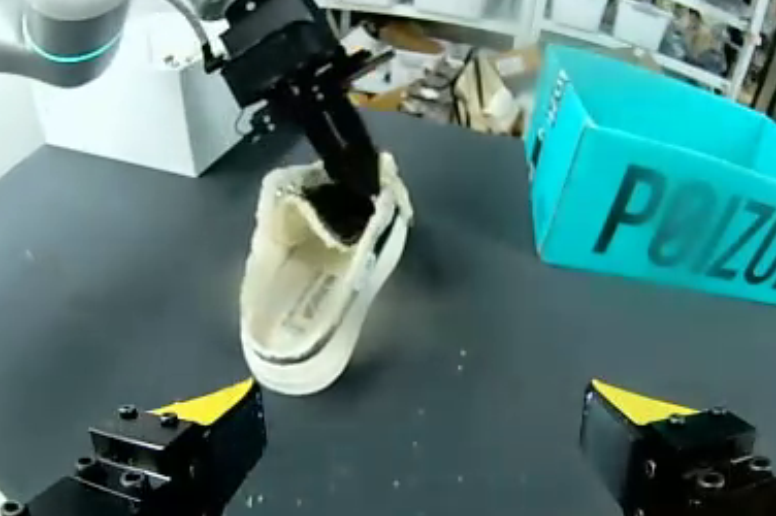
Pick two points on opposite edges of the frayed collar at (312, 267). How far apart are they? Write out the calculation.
True span ≈ 10.5 cm
Opposite edges: (248, 255), (384, 282)
Span in pixels = √((384 - 248)² + (282 - 255)²) = 139 px
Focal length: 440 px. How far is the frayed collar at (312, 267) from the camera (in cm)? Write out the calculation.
Depth = focal length · true span / span in pixels = 440 · 10.5 / 139 = 33.2 cm
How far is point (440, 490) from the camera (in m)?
0.249
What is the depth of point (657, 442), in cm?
7.3
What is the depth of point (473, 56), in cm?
179.8
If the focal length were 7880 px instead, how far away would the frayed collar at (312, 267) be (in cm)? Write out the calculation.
Depth = focal length · true span / span in pixels = 7880 · 10.5 / 139 = 595.3 cm
